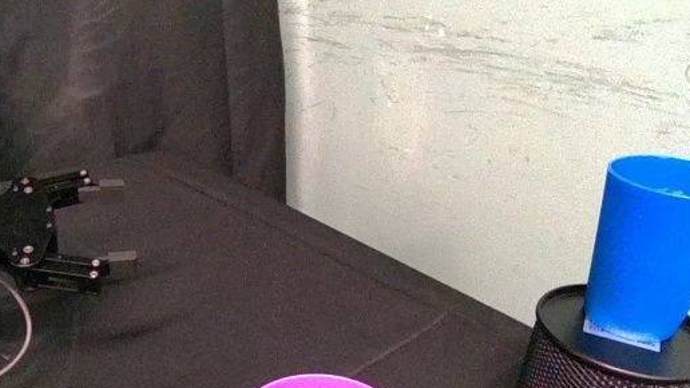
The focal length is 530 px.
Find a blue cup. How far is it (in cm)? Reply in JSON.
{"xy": [649, 274], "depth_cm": 24.7}
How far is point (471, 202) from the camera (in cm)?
76.4
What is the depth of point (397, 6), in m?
0.76
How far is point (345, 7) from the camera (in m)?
0.85
